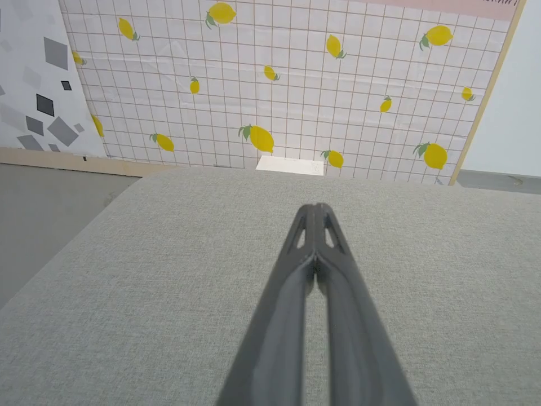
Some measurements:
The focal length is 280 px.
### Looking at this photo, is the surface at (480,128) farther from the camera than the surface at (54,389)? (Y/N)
Y.

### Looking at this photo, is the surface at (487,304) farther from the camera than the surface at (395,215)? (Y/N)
N.

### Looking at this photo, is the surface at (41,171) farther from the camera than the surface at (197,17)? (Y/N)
Y.

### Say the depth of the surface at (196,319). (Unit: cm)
It's 24.1 cm away.

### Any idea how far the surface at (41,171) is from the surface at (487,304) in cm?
approx 147.6 cm

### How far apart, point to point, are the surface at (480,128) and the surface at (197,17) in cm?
Estimated: 104.7 cm.

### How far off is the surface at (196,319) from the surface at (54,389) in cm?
~10.1 cm

